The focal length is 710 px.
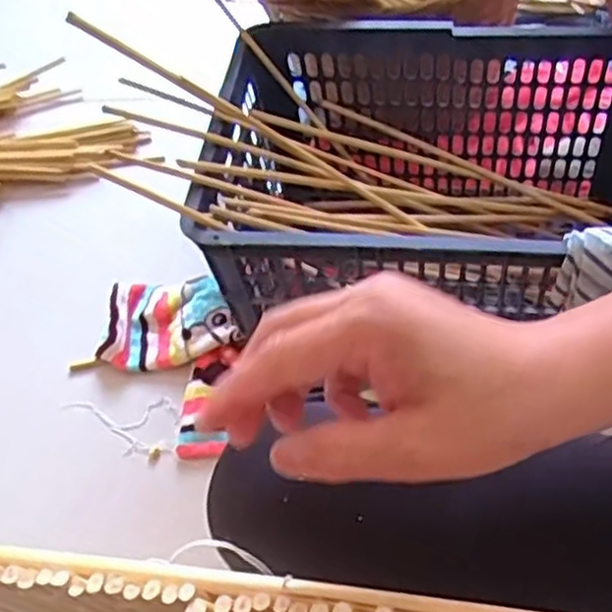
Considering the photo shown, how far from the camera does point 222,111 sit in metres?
0.748

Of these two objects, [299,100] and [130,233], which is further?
[130,233]

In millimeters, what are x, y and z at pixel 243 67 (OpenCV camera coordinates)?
(-63, -264, 829)

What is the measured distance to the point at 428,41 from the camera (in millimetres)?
800

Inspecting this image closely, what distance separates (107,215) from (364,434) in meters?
0.894

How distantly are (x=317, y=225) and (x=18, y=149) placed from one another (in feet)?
2.024

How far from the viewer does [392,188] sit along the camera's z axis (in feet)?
2.688

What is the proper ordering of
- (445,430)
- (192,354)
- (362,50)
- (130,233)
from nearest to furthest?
(445,430) < (362,50) < (192,354) < (130,233)

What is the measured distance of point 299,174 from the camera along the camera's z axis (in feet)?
2.509

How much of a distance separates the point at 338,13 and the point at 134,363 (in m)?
0.493

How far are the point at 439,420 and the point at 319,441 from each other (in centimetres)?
4.5

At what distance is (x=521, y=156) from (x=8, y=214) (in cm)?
73.3

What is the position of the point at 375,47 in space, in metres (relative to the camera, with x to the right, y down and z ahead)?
(0.083, -0.291, 0.821)

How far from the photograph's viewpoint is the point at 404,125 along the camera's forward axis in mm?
902

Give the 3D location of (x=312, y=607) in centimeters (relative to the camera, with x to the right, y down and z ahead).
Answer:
(0.3, 11.3, 26.3)

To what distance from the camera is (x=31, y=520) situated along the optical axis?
85.1 centimetres

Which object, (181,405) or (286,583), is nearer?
(286,583)

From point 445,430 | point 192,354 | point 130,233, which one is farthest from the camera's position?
point 130,233

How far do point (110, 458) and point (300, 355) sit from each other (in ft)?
2.244

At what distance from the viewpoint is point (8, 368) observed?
97.0 centimetres

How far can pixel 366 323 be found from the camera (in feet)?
0.800

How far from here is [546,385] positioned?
9.44 inches
